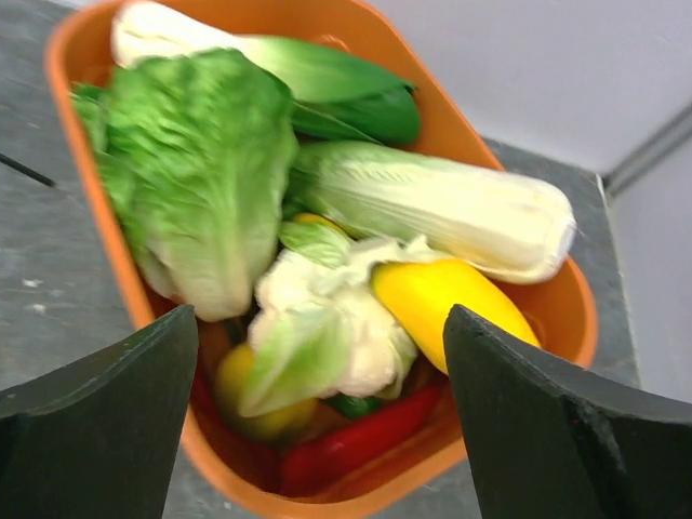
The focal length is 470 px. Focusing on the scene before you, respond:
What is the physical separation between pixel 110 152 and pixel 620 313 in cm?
54.7

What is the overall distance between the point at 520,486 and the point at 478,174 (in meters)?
0.246

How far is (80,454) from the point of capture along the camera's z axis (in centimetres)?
7.5

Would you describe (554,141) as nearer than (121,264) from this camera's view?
No

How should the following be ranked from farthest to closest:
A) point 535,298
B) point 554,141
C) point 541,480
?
point 554,141, point 535,298, point 541,480

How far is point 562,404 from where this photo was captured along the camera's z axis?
77 millimetres

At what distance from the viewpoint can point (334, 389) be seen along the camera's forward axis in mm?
286

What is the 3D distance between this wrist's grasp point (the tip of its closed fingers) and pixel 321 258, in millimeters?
164

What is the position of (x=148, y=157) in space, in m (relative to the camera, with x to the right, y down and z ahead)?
(-0.107, -0.056, 0.249)

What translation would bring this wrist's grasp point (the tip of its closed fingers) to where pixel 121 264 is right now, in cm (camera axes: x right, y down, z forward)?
(-10.9, -1.5, 9.0)

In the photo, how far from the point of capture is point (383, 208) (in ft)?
1.104

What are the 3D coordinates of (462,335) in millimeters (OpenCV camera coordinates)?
(32, 21, 132)

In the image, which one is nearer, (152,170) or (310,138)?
(152,170)

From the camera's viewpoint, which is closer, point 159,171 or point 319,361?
point 159,171

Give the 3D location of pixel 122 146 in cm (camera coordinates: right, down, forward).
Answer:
(-12.1, -6.1, 24.7)

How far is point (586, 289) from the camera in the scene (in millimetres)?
316

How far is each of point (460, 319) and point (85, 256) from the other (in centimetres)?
37.9

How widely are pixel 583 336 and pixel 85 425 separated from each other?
0.294m

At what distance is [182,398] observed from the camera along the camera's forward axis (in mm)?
128

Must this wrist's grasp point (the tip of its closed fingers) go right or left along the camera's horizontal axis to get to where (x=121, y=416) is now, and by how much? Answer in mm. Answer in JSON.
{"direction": "left", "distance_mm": 36}

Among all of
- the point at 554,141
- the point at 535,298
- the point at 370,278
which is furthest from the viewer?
the point at 554,141

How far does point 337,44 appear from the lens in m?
0.437

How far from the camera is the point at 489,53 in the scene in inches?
21.98

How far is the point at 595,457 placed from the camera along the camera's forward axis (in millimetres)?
68

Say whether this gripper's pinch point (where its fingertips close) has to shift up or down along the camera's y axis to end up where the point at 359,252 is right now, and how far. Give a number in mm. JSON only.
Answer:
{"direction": "up", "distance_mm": 22}

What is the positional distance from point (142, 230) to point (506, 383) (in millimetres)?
226

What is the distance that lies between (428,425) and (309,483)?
93 millimetres
